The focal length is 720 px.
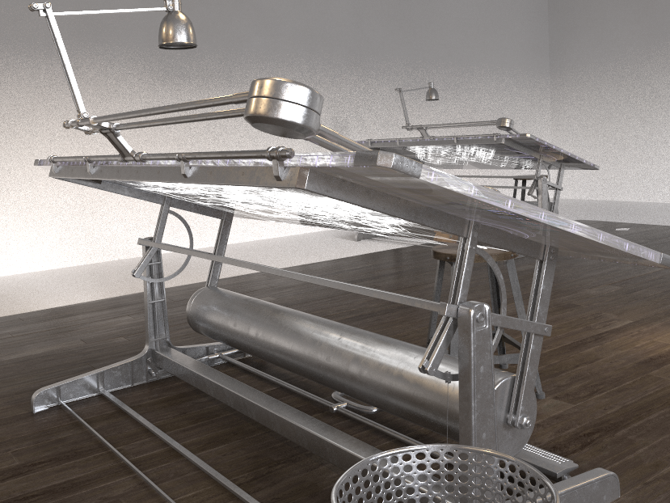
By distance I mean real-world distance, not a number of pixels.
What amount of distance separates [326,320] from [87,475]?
82 cm

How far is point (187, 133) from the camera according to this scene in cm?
644

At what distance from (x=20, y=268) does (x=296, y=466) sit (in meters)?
4.35

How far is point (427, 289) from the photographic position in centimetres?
437

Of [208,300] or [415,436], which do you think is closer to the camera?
[415,436]

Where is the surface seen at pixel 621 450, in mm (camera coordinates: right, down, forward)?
(828, 572, 2106)

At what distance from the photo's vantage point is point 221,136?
21.8ft

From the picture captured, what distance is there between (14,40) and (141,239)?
3.62 meters

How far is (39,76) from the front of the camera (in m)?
5.64

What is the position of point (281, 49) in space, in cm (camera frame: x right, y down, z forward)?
(-53, -199, 694)

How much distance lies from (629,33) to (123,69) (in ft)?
19.7

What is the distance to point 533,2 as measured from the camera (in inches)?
359

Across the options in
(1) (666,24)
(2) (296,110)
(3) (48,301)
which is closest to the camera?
(2) (296,110)

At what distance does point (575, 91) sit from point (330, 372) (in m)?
8.09

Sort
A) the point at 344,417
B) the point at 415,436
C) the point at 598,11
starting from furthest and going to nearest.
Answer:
1. the point at 598,11
2. the point at 344,417
3. the point at 415,436

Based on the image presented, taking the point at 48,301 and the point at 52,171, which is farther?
the point at 48,301

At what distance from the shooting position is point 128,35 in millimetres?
6027

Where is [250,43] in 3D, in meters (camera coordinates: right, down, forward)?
(-0.81, -1.99, 6.73)

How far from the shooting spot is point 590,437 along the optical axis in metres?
2.21

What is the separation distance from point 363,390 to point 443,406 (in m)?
0.31

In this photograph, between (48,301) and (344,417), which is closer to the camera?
(344,417)

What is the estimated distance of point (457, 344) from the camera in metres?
2.50

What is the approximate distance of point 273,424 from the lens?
2179 mm
